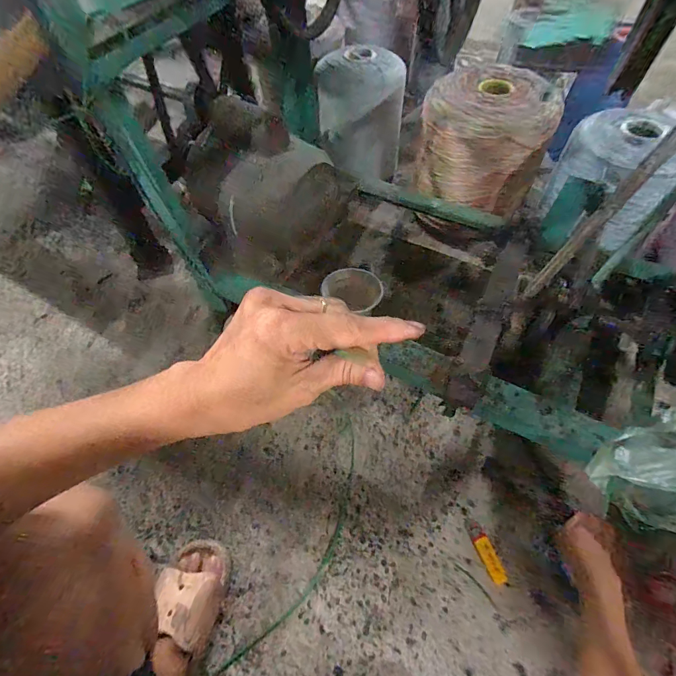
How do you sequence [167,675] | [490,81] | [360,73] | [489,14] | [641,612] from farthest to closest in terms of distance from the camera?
[489,14]
[360,73]
[490,81]
[641,612]
[167,675]

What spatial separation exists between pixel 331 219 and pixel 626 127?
0.602 meters

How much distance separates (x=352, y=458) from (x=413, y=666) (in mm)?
292

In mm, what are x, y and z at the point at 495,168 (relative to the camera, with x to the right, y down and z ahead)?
(308, -333, 727)

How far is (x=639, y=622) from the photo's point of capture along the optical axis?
0.518 metres

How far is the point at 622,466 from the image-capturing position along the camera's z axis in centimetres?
46.8

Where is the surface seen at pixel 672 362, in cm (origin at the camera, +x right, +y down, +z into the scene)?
(49.0, 3.6, 54.3)

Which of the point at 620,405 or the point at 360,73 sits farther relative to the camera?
the point at 360,73

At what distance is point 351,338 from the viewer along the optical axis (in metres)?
0.190

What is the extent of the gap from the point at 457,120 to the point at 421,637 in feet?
2.844

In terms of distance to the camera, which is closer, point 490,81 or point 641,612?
point 641,612

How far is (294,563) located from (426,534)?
0.215m

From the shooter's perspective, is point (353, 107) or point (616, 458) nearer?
point (616, 458)

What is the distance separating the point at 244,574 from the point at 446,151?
0.849 m

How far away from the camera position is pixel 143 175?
526 mm

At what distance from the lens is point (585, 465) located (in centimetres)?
49.6

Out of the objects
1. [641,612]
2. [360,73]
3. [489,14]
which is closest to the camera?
[641,612]

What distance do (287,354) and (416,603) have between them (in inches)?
21.55

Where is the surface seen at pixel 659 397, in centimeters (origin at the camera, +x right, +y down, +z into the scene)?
(45.8, 8.5, 52.8)

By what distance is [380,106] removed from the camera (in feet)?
2.790

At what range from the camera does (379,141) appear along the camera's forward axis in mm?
910

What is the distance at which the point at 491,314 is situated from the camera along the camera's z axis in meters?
0.692

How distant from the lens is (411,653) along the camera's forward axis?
0.519 metres
